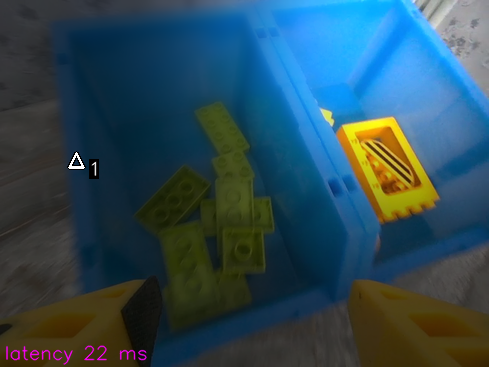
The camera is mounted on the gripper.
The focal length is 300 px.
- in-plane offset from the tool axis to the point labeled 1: 10 centimeters to the left / 1 centimeter up
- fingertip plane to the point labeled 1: 9 centimeters
